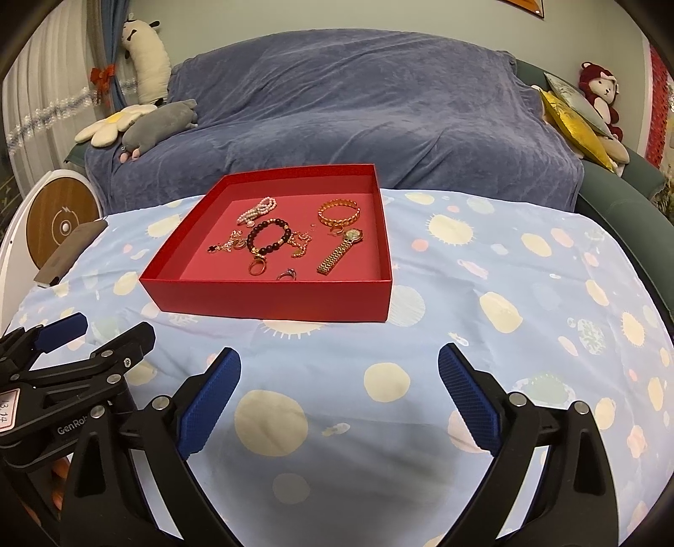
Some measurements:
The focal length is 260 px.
**How far does the point at <458, 120> lie from the point of view of this shot?**
809 millimetres

**Does the point at <415, 404> lie beyond 200 millimetres of the camera?**
no

**Depth estimate for the point at <143, 147>, please.**
824 millimetres

**Which is farther from the spot the photo was taken from, the point at <400, 406> or the point at <207, 330>?**
the point at <207, 330>

